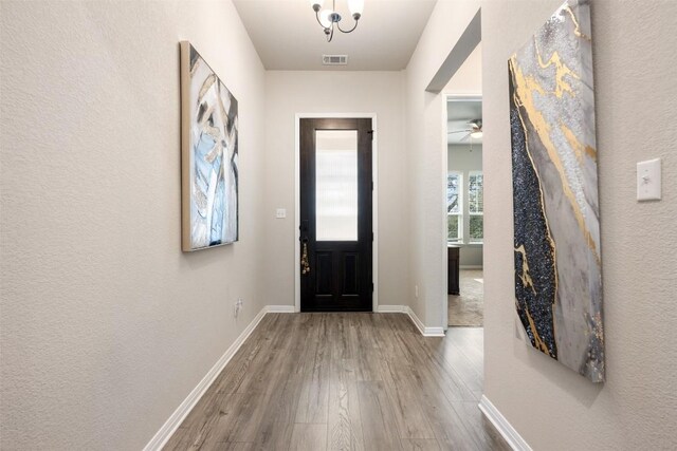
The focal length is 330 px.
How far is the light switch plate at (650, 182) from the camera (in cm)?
88.8
